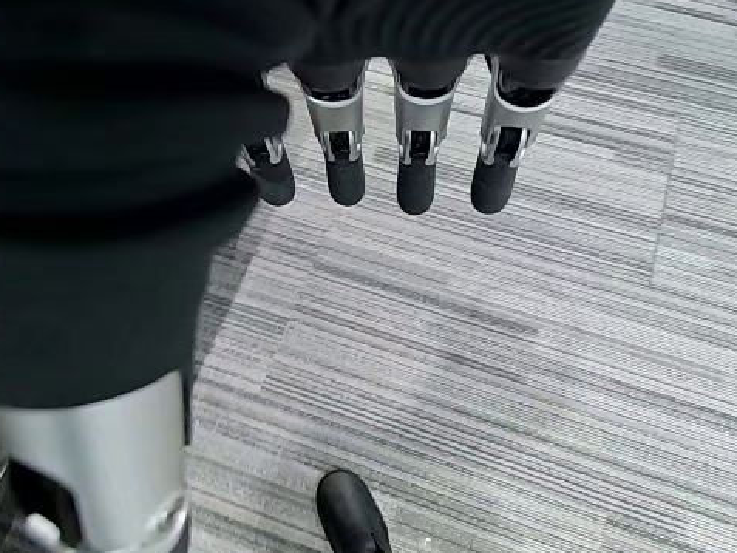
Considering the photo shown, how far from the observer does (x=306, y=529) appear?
22.02 inches

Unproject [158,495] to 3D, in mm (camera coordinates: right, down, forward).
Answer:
(-35, 37, 80)

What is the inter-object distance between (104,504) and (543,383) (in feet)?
1.982

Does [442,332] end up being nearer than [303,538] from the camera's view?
No

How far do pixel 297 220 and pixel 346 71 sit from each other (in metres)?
0.604

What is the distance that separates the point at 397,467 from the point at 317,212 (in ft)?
1.235

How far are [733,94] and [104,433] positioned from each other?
959 millimetres

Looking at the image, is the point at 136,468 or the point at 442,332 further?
the point at 442,332

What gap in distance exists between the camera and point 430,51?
0.081m

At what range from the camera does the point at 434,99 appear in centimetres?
15.4

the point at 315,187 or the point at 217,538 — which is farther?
the point at 315,187

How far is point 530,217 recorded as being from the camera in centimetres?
70.1

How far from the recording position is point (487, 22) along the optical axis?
0.075 m

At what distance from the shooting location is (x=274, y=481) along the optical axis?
583 mm

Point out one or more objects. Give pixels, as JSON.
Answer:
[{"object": "striped floor", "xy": [555, 369]}]

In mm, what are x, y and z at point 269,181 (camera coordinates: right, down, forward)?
(-33, -31, 165)

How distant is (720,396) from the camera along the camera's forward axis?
58.8 cm

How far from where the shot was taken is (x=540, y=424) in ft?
1.929
